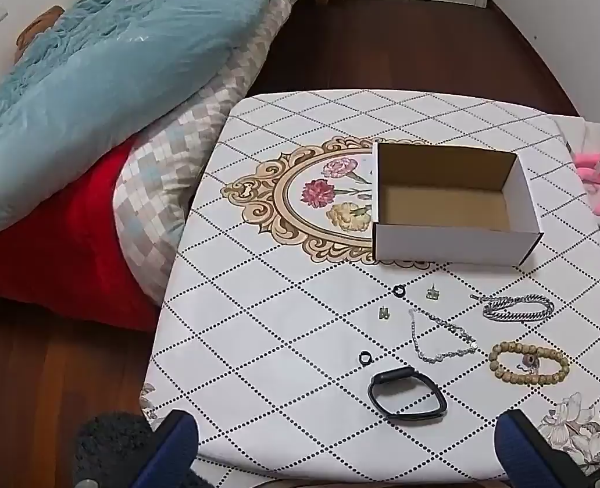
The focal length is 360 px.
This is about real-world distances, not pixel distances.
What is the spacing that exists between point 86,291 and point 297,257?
0.462 m

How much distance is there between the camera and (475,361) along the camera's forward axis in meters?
0.313

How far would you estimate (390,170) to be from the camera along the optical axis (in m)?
0.427

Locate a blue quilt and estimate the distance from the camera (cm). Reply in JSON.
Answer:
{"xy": [99, 70], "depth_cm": 46.7}

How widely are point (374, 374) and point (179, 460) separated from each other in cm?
27.2

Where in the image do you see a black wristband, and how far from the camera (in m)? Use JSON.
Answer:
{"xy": [407, 398], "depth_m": 0.307}

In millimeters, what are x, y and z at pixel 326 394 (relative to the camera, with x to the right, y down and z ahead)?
(24, 144, 323)

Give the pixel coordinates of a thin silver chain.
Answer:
(439, 334)

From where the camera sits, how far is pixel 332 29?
5.435 feet

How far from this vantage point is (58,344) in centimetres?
91.0

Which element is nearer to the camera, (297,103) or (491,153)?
(491,153)

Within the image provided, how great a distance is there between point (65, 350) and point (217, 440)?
87.5 cm

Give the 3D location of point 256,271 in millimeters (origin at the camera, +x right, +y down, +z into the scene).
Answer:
(-50, 31, 411)

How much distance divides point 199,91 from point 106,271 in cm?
36.4

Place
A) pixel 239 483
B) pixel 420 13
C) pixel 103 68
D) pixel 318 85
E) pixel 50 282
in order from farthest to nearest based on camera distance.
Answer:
pixel 420 13, pixel 318 85, pixel 50 282, pixel 103 68, pixel 239 483

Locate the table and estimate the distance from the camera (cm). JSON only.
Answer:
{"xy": [285, 378], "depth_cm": 33.9}

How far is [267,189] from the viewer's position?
0.477 metres

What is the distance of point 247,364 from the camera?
0.352 metres

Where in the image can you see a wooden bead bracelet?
[529, 364]

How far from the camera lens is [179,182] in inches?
21.16

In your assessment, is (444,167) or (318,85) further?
(318,85)

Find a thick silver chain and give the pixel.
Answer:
(517, 308)

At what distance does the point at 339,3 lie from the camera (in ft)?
6.235
